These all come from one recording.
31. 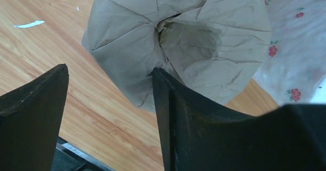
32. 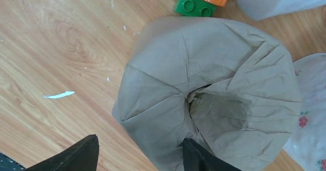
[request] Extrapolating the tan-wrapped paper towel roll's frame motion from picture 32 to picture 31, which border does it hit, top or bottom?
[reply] top
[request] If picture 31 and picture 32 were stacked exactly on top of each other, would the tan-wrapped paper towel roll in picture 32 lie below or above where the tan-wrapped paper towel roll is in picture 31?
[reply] below
